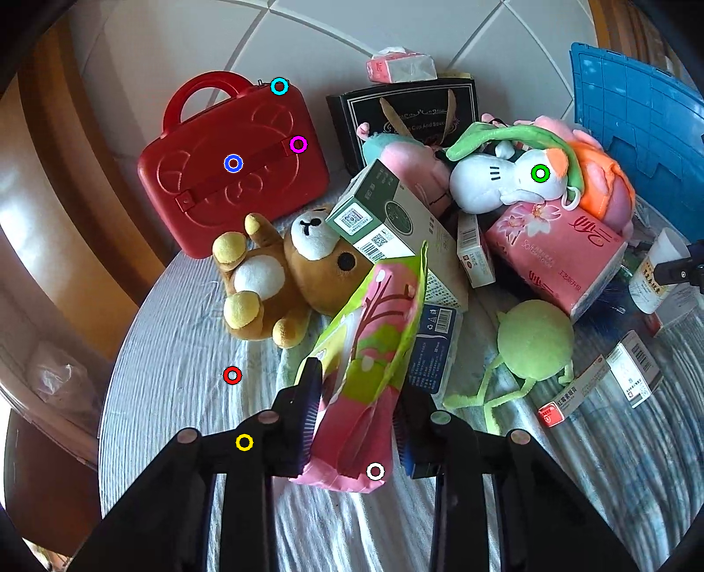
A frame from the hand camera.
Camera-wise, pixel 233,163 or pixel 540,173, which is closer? Pixel 540,173 is closer to the camera.
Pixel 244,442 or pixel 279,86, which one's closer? Pixel 244,442 is closer.
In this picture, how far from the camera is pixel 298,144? The camera is 14.6 in from pixel 298,144.
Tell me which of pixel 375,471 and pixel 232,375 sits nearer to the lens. That would be pixel 375,471.
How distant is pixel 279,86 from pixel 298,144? roughly 4.3 in
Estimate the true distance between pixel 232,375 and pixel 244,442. Estimated: 8.6 in.
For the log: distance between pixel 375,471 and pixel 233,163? They're about 16.3 in apart.
